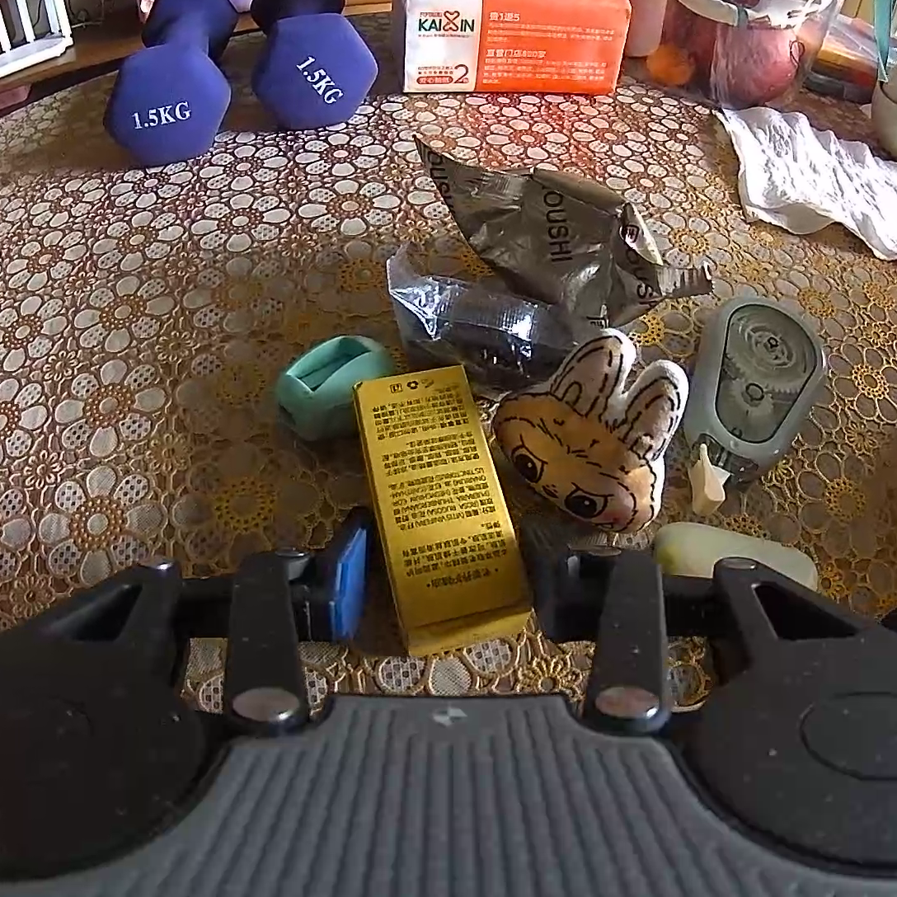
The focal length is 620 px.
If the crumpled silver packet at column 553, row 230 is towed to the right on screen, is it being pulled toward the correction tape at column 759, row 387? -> yes
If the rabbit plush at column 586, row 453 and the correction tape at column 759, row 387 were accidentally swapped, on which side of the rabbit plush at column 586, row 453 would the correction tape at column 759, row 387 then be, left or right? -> left
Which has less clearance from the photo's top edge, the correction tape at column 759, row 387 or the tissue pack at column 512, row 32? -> the tissue pack
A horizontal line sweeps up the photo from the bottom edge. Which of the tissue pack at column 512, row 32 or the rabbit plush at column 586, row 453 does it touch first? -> the rabbit plush
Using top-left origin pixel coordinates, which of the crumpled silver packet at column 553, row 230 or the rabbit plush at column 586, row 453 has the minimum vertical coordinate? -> the crumpled silver packet
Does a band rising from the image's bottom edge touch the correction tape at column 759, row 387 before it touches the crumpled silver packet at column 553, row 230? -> yes
